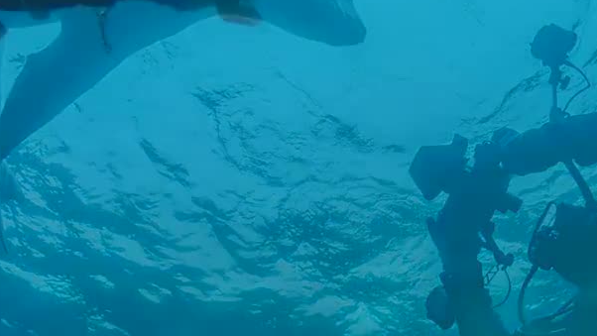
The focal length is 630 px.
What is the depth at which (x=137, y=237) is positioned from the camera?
14.6 metres

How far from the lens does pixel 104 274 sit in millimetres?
15642

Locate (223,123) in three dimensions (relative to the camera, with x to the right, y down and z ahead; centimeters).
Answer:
(-133, -84, 1181)

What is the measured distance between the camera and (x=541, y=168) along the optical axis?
829 centimetres

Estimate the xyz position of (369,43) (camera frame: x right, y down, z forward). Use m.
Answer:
(1.21, -2.09, 10.27)

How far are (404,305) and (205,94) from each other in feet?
28.1

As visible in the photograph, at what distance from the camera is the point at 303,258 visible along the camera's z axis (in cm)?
1515

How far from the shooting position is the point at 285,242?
48.2ft

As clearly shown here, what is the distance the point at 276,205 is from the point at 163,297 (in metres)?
4.61

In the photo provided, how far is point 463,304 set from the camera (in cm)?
900

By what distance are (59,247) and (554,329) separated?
1059 centimetres

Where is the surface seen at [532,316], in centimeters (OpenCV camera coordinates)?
(660, 418, 1722)

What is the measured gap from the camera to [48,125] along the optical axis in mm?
11651

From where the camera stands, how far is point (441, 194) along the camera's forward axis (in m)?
12.7

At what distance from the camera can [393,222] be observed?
13988 millimetres
